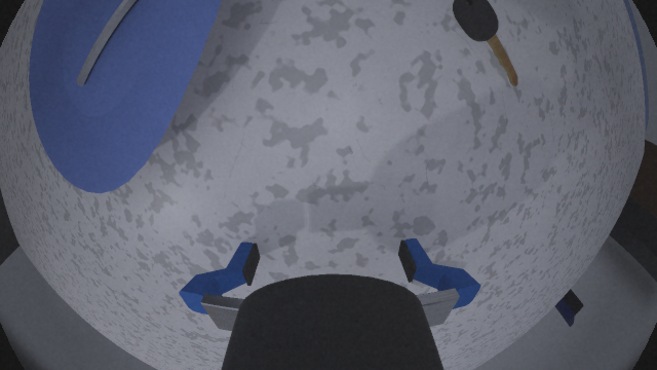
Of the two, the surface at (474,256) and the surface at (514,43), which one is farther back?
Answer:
The surface at (474,256).
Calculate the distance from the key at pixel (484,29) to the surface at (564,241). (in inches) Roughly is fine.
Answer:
10 inches.
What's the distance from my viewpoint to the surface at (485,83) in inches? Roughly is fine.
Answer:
3 inches.
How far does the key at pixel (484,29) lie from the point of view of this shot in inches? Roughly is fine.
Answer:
3 inches.
